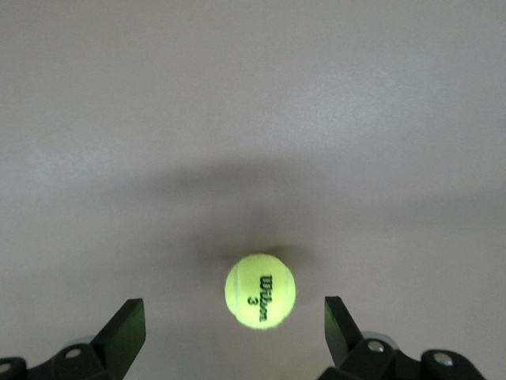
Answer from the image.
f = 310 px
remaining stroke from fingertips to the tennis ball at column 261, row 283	10.3 cm
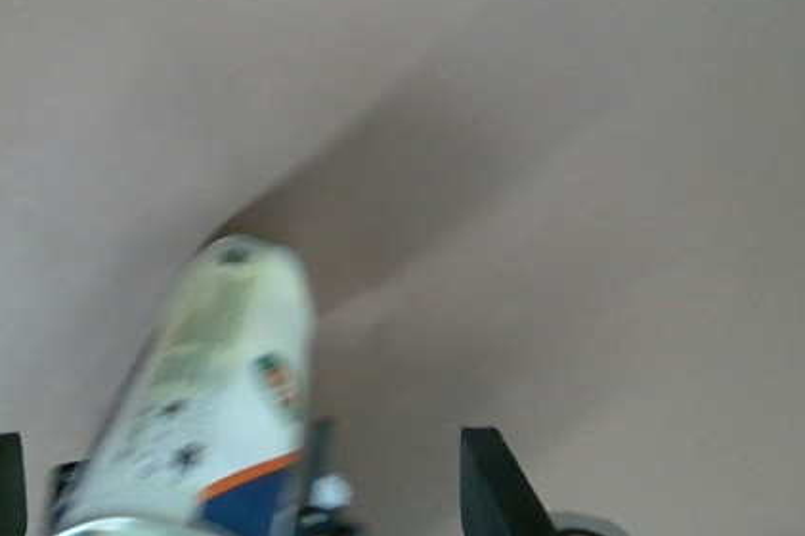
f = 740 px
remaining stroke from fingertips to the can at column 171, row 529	3.1 cm
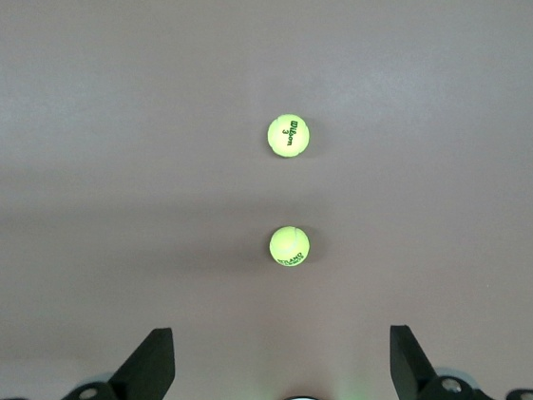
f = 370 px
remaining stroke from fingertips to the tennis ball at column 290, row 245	43.8 cm
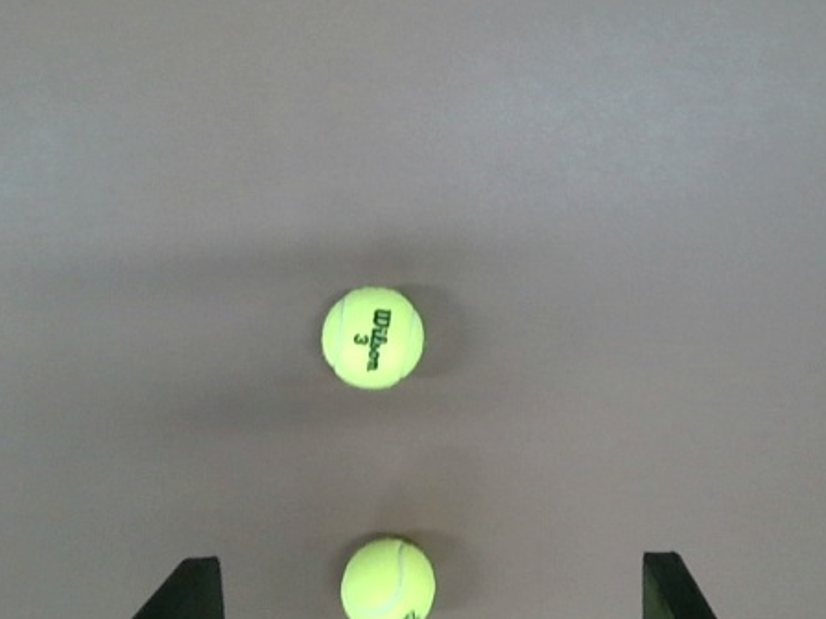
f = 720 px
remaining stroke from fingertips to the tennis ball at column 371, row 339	29.5 cm
